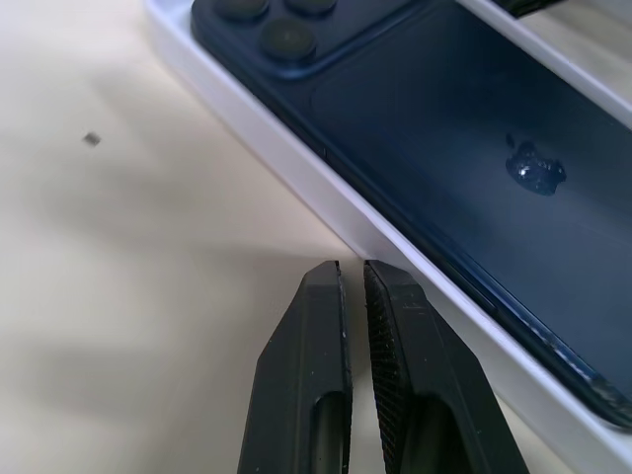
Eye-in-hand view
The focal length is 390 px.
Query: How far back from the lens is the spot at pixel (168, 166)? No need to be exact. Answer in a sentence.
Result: It's roughly 111 mm from the lens.
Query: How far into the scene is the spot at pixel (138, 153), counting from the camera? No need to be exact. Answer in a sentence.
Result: It's about 112 mm away.
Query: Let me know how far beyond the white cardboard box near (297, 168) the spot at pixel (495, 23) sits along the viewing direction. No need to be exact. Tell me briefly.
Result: 23 mm.
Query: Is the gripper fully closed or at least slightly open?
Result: Slightly open
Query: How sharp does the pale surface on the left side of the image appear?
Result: Blurry and out of focus
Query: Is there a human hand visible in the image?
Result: No
